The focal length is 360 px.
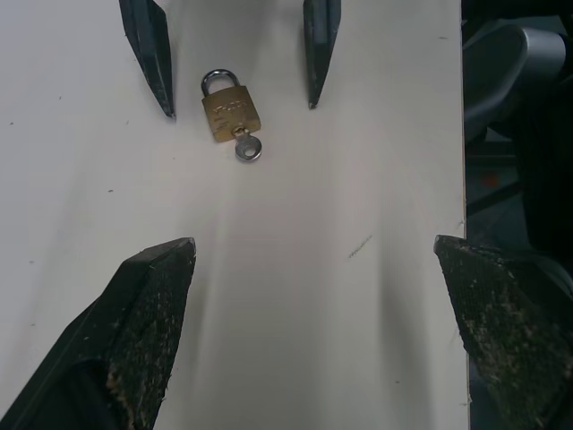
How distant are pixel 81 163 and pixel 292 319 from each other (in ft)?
0.406

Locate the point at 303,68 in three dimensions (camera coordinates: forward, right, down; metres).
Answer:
(0.186, 0.009, -0.079)

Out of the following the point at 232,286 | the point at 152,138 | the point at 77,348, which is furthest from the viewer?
the point at 152,138

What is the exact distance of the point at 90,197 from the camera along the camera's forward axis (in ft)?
0.529

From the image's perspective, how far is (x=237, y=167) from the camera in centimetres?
16.5

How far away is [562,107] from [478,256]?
1.101ft

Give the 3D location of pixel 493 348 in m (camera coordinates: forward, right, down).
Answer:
(0.074, 0.044, 0.028)

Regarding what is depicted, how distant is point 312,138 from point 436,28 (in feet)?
0.335

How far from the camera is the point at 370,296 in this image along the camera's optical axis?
0.142 meters

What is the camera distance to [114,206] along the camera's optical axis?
15.9 cm

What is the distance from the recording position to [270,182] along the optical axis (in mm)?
162

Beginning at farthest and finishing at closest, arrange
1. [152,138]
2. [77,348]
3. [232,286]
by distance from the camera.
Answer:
[152,138] → [232,286] → [77,348]

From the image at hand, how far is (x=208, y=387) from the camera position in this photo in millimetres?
129

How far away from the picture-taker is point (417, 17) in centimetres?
19.8

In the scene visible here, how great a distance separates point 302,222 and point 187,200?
0.053m

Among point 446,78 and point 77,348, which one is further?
point 446,78

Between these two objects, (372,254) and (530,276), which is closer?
(530,276)

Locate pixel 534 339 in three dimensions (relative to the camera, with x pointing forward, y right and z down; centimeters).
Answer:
(6.3, 4.5, 2.2)

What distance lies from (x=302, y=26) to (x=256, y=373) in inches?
7.05

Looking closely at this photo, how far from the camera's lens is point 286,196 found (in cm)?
15.9

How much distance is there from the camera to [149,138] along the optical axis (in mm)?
173

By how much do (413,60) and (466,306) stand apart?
0.485ft

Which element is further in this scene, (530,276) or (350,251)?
(350,251)
